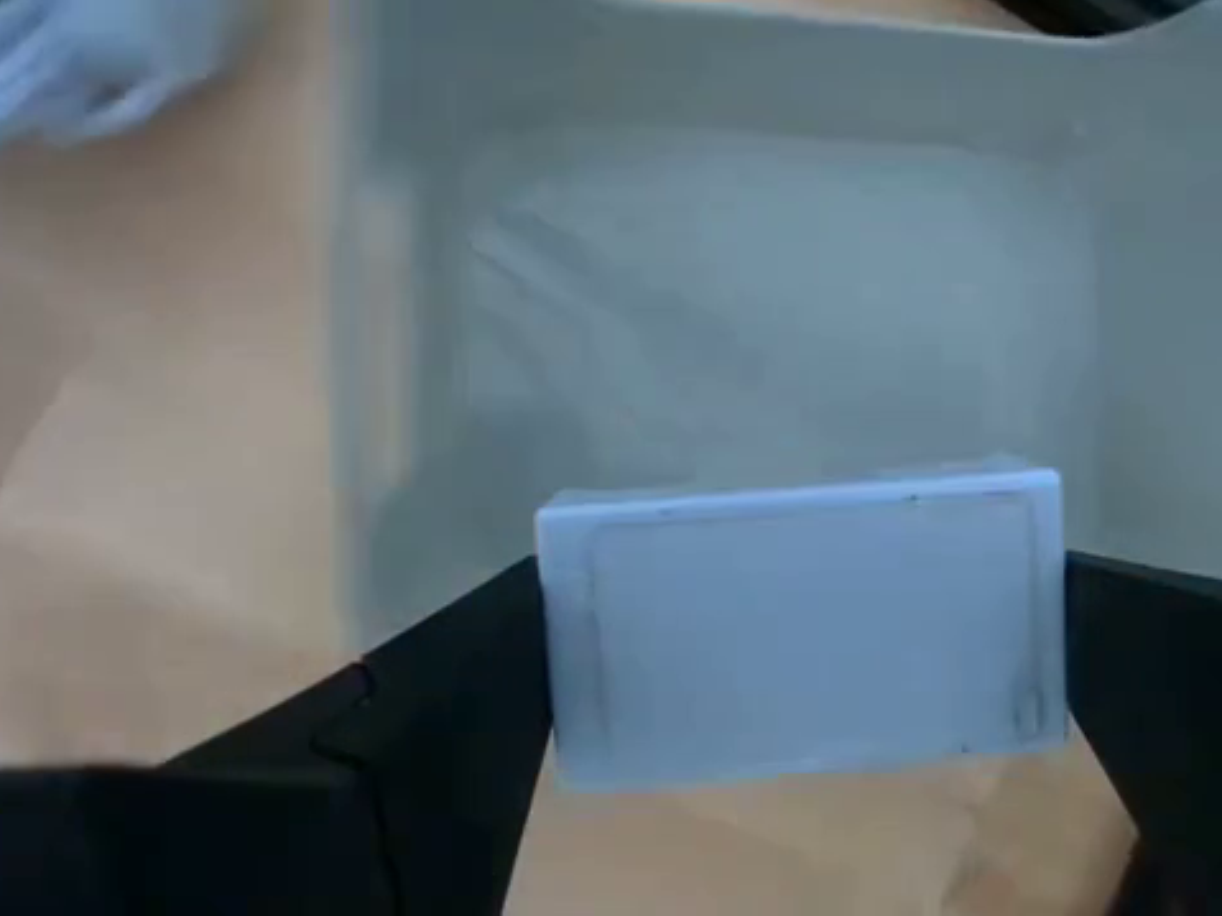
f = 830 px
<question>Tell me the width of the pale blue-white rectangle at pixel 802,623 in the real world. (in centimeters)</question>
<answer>Probably around 3.4 centimeters.</answer>
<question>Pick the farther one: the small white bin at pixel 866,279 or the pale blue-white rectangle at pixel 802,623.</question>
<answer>The small white bin is more distant.</answer>
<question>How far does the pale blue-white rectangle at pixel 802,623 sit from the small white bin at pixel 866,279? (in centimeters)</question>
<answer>14.9 centimeters</answer>
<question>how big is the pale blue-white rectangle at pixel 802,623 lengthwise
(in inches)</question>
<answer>It's 2.4 inches long.</answer>
